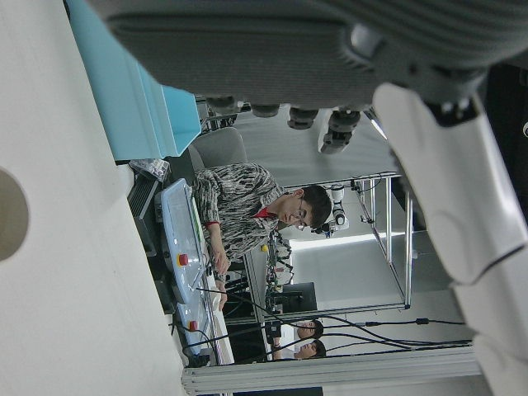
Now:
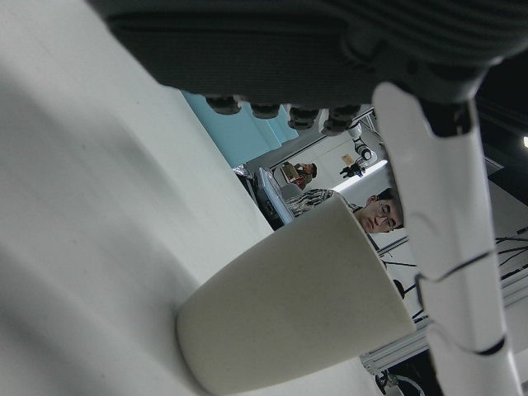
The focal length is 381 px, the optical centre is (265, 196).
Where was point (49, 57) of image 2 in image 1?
out of view
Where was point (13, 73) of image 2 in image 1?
out of view
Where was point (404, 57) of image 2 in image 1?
on the gripper
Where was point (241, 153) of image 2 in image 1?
[126, 150]
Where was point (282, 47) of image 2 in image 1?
on the gripper
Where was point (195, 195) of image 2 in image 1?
[8, 150]
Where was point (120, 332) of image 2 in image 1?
out of view
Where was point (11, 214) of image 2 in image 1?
out of view
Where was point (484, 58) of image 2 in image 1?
on the gripper
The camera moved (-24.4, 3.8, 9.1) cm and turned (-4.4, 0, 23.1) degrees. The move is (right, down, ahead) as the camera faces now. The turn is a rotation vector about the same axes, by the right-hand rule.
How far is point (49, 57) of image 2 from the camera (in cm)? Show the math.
In image 1: out of view, so can't triangulate
Estimated depth ≈ 23.0 cm
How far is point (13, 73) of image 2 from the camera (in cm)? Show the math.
In image 1: out of view, so can't triangulate
Estimated depth ≈ 18.5 cm
